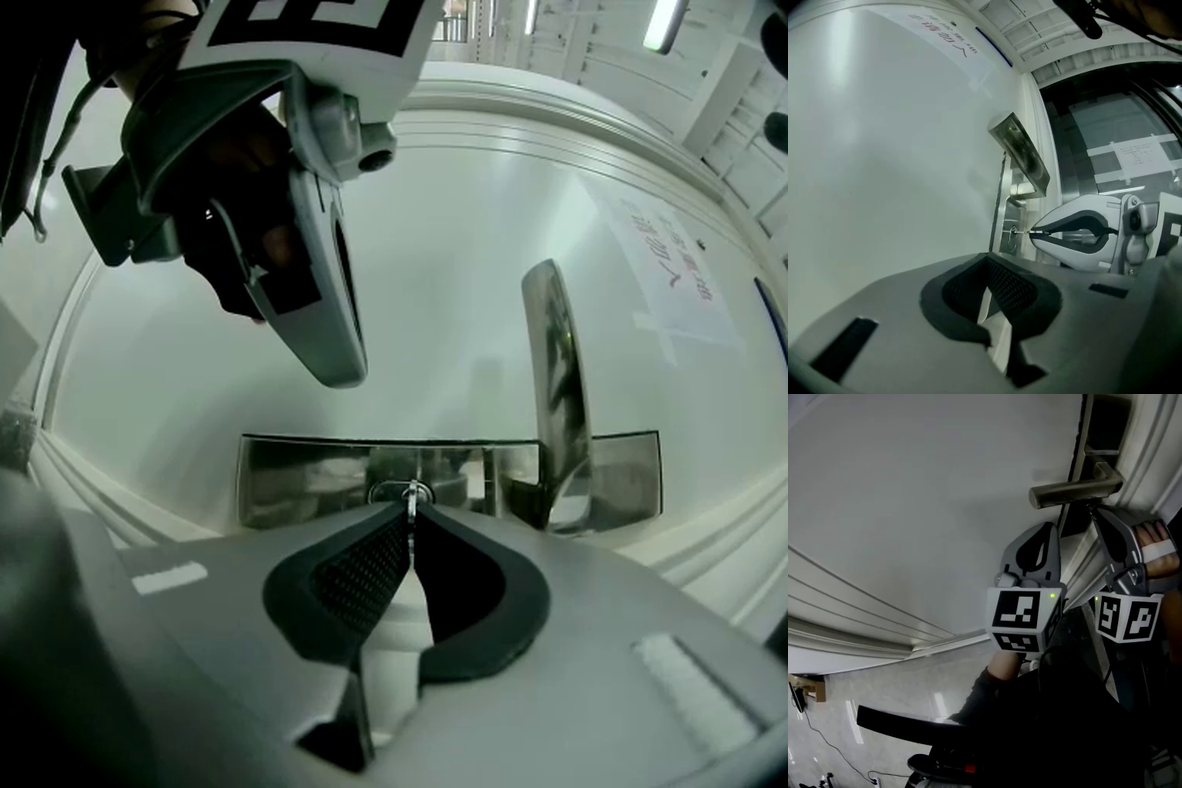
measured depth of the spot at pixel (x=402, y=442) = 15 centimeters
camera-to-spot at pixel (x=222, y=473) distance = 16 centimeters
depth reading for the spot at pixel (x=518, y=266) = 17 centimeters
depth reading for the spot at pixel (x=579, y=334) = 15 centimeters
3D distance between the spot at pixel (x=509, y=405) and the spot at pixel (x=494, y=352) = 4 centimeters
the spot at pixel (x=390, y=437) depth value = 15 centimeters
